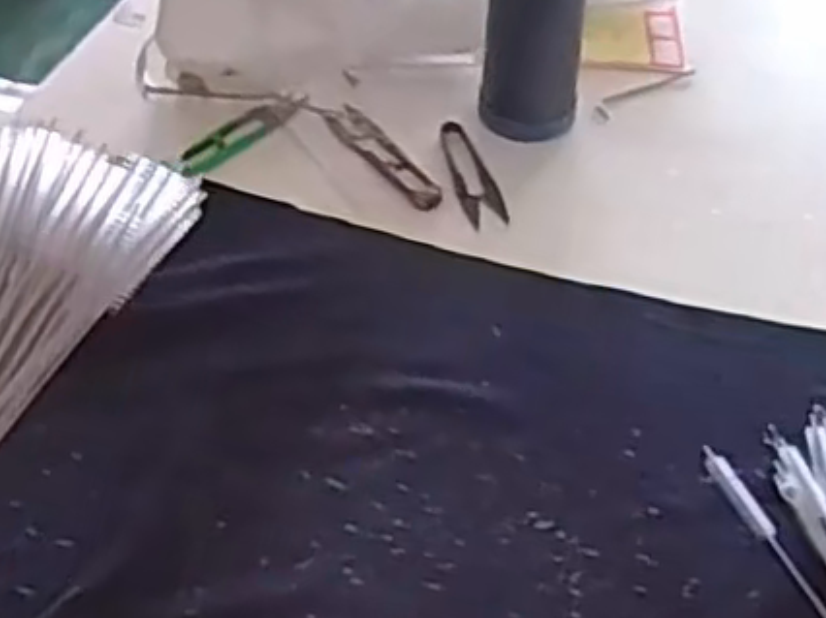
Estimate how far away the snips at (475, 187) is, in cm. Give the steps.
Opposite edges: (455, 122), (502, 223)
Physical size across the view ≈ 7.5 cm
Apparent size = √((502 − 455)² + (223 − 122)²) = 111 px
Focal length ≈ 1190 px
Depth = focal length × physical size / apparent size = 1190 × 7.5 / 111 = 80.4 cm
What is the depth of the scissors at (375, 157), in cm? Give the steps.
Opposite edges: (326, 110), (438, 207)
Physical size across the view ≈ 10.0 cm
Apparent size = √((438 − 326)² + (207 − 110)²) = 148 px
Depth = focal length × physical size / apparent size = 1190 × 10.0 / 148 = 80.4 cm
